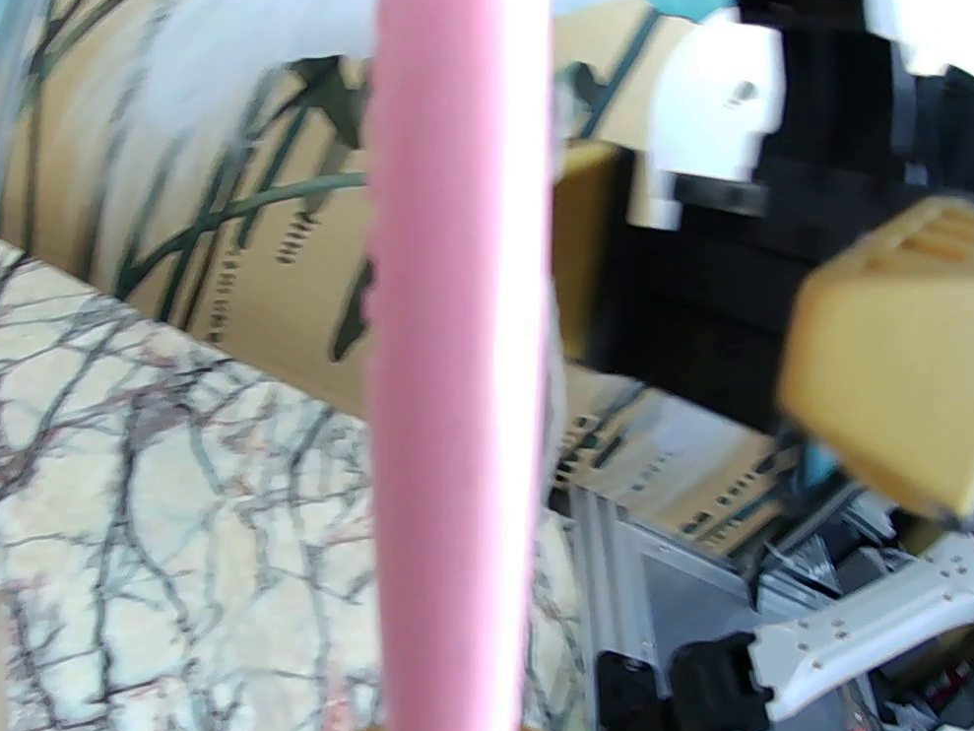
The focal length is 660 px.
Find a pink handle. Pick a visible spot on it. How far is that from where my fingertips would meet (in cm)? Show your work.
Where the fingertips would meet: pixel (416, 727), depth: about 9.2 cm
Pink handle: pixel (462, 71), depth: about 4.1 cm
Forward = object depth - fingertip depth = 4.1 - 9.2 = -5.1 cm
Right of the fingertips: about 0.6 cm
Down from the fingertips: about -7.0 cm
Straight-line distance = sqrt(forward^2 + right^2 + down^2) = sqrt((-5.1)^2 + 0.6^2 + (-7.0)^2) = 8.7 cm
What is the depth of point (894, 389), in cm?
7.2
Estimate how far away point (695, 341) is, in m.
0.16
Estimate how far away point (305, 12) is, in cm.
43.8
